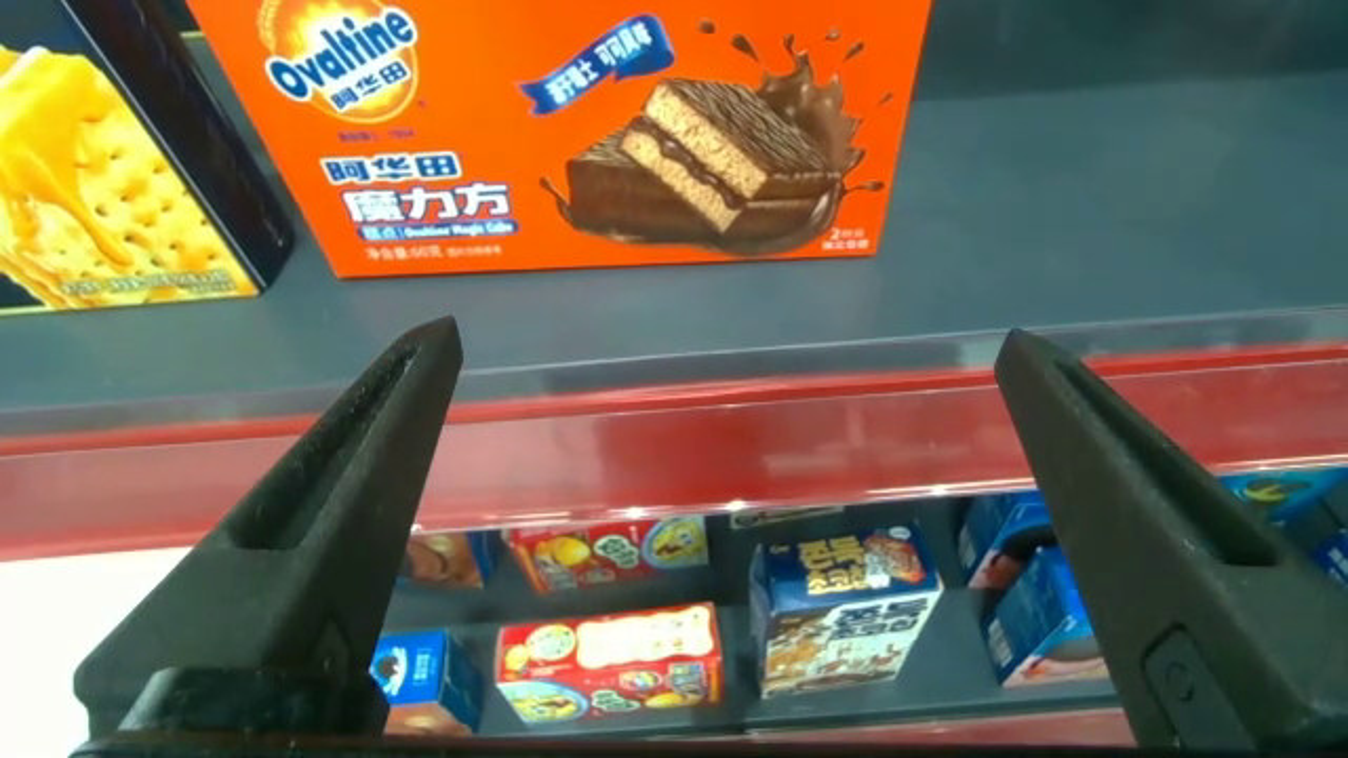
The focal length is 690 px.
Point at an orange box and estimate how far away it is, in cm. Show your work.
Location: (611, 127)
Opposite edges: (262, 138), (900, 138)
Size in the image = 900 − 262 = 638 px
Actual size ≈ 16.6 cm
Distance from the camera = focal length × actual size ÷ size in the image = 690 × 16.6 ÷ 638 = 18.0 cm
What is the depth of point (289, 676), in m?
0.071
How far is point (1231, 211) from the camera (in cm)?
20.8
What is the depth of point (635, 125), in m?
0.176
